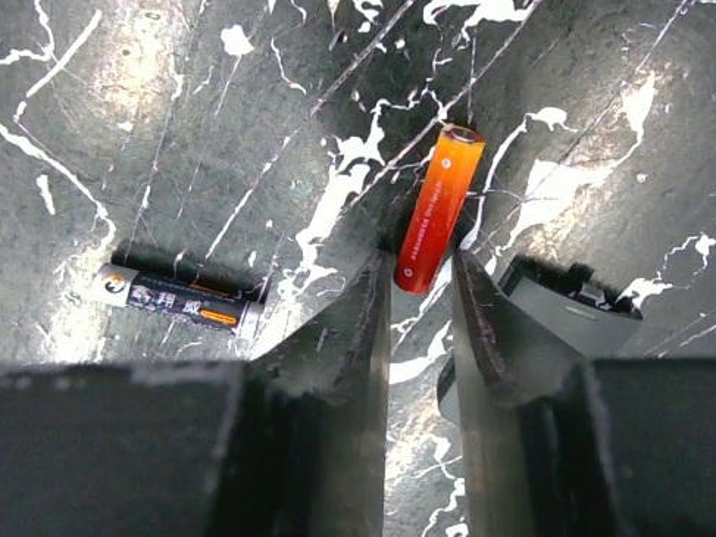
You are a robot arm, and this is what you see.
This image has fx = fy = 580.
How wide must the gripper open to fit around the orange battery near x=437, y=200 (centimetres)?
1.0 cm
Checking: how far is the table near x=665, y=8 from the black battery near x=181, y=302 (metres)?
0.135 m
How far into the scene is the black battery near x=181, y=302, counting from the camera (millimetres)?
147 mm
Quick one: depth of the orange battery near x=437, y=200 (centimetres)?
13.3 cm
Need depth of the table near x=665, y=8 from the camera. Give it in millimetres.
122 mm
